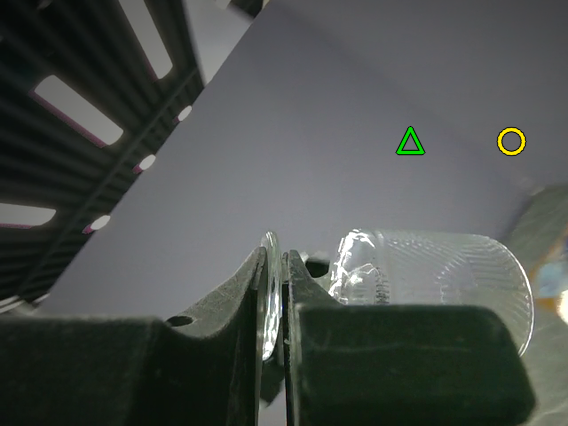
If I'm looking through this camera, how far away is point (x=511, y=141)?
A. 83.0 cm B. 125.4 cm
A.
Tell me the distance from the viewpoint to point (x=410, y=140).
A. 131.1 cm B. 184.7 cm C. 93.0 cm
C.
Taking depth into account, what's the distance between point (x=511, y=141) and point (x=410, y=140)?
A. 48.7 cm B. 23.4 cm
B.
